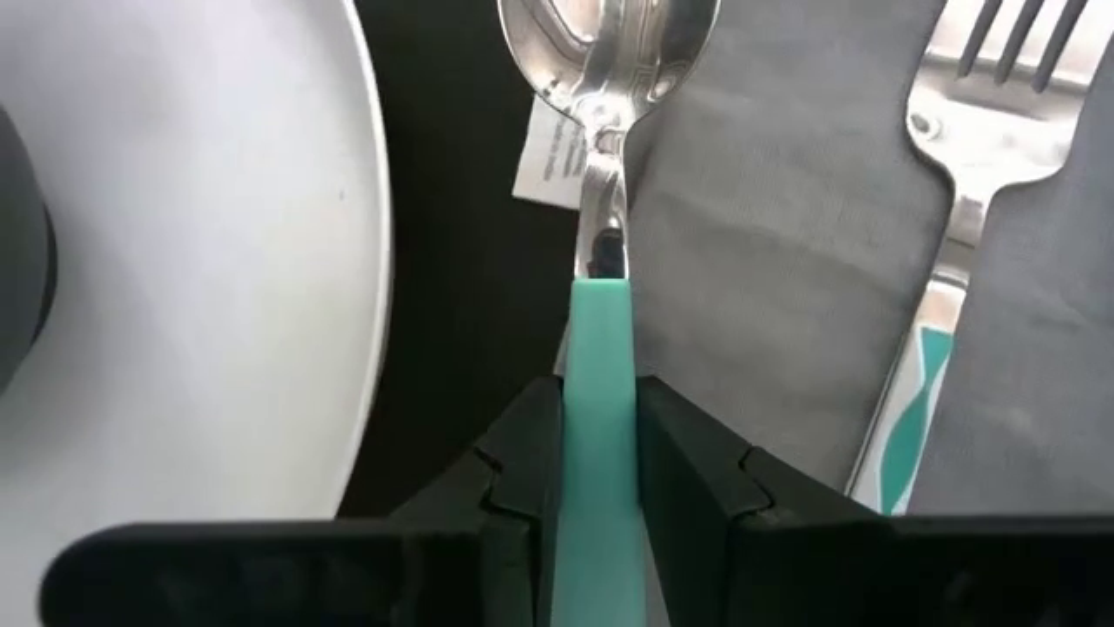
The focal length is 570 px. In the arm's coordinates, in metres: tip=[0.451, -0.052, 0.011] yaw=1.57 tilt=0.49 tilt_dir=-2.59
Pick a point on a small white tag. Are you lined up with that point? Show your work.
Small white tag: pixel (556, 157)
Spot straight below the gripper: (608, 407)
Offset right in the image ≈ -0.015 m
Offset up in the image ≈ 0.055 m
Image right, in the arm's axes = (cos(yaw), sin(yaw)) = (cos(1.57), sin(1.57)) = (0.001, 1.000)
Image up, in the arm's axes = (-sin(yaw), cos(yaw)) = (-1.000, 0.001)
Move = offset right × image right + offset up × image up = -0.015 × (0.001, 1.000) + 0.055 × (-1.000, 0.001) = (-0.055, -0.015) m
Goal = tip + move = (0.451, -0.052) + (-0.055, -0.015) = (0.396, -0.067) m
Distance to move = √((-0.055)² + (-0.015)²) = 0.057 m
Lined up (within 0.02 m)? 0.057 ≥ 0.02, so no
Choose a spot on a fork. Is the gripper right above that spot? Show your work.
Fork: pixel (949, 157)
Spot straight below the gripper: (608, 407)
Offset right in the image ≈ 0.066 m
Offset up in the image ≈ 0.050 m
Image right, in the arm's axes = (cos(yaw), sin(yaw)) = (cos(1.57), sin(1.57)) = (0.001, 1.000)
Image up, in the arm's axes = (-sin(yaw), cos(yaw)) = (-1.000, 0.001)
Move = offset right × image right + offset up × image up = 0.066 × (0.001, 1.000) + 0.050 × (-1.000, 0.001) = (-0.050, 0.066) m
Goal = tip + move = (0.451, -0.052) + (-0.050, 0.066) = (0.401, 0.014) m
Distance to move = √((-0.050)² + 0.066²) = 0.083 m
Lined up (within 0.02 m)? 0.083 ≥ 0.02, so no
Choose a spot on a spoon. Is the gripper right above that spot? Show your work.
Spoon: pixel (606, 105)
Spot straight below the gripper: (608, 407)
Offset right in the image ≈ 0.000 m
Offset up in the image ≈ 0.059 m
Image right, in the arm's axes = (cos(yaw), sin(yaw)) = (cos(1.57), sin(1.57)) = (0.001, 1.000)
Image up, in the arm's axes = (-sin(yaw), cos(yaw)) = (-1.000, 0.001)
Move = offset right × image right + offset up × image up = 0.000 × (0.001, 1.000) + 0.059 × (-1.000, 0.001) = (-0.059, 0.000) m
Goal = tip + move = (0.451, -0.052) + (-0.059, 0.000) = (0.392, -0.052) m
Distance to move = √((-0.059)² + 0.000²) = 0.059 m
Lined up (within 0.02 m)? 0.059 ≥ 0.02, so no
